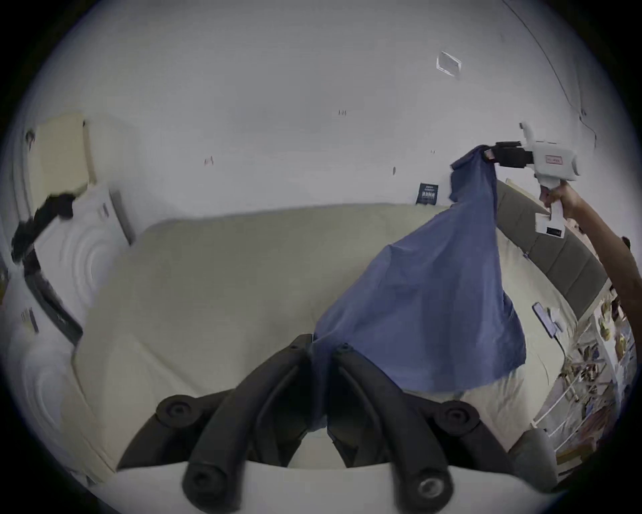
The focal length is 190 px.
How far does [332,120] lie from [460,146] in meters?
0.909

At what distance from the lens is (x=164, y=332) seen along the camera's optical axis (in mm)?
337

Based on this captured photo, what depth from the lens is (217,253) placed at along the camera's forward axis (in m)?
0.589

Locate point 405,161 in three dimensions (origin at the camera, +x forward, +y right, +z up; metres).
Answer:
(0.929, 0.481, 0.554)

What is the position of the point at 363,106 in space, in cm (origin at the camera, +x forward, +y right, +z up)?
(71.3, 20.4, 73.4)

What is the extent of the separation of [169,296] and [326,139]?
89.6cm

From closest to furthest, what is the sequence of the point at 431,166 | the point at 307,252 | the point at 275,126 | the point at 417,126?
1. the point at 307,252
2. the point at 275,126
3. the point at 417,126
4. the point at 431,166

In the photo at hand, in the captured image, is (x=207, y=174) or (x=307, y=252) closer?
(x=307, y=252)

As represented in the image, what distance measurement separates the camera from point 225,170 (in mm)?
769

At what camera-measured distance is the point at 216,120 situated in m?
0.619

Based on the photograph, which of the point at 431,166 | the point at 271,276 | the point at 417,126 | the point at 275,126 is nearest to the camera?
the point at 271,276

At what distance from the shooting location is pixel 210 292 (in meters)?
0.454

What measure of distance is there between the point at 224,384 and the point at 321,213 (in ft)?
2.475

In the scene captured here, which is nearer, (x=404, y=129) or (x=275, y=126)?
(x=275, y=126)

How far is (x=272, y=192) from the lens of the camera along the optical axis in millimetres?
890

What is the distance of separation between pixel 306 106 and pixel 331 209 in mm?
516

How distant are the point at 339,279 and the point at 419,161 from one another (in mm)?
933

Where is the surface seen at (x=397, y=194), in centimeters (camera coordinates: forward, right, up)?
(105.1, 46.0, 38.3)

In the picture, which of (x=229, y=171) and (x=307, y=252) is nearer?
(x=307, y=252)

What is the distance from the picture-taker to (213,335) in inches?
14.08

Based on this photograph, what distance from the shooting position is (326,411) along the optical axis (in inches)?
3.31

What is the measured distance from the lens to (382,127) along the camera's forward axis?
794 millimetres

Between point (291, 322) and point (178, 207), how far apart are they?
2.944 feet
